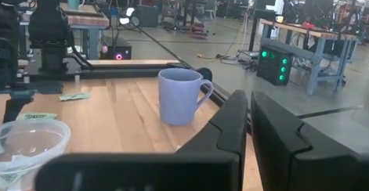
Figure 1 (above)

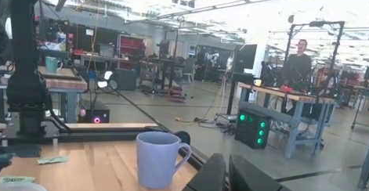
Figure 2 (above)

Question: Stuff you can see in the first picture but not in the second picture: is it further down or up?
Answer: Down.

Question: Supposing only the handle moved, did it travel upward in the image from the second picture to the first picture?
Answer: Yes.

